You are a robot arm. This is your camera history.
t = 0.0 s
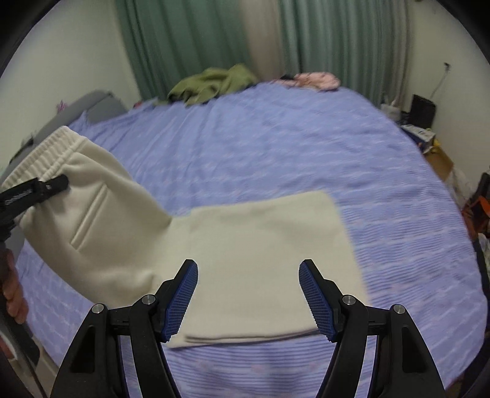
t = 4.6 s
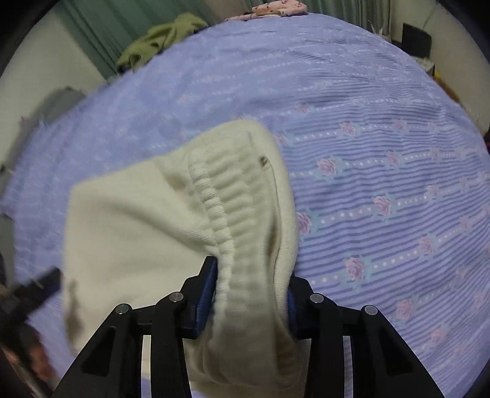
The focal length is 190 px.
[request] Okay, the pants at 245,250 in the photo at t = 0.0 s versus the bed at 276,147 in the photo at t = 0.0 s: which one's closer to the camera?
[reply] the pants
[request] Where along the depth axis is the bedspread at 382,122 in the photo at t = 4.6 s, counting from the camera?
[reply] approximately 6.9 in
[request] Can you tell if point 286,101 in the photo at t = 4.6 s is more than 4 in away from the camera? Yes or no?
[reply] yes
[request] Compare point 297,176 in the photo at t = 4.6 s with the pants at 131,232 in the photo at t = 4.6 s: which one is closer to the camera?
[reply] the pants at 131,232 in the photo at t = 4.6 s
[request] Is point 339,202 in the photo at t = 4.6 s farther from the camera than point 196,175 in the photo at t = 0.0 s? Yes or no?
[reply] no
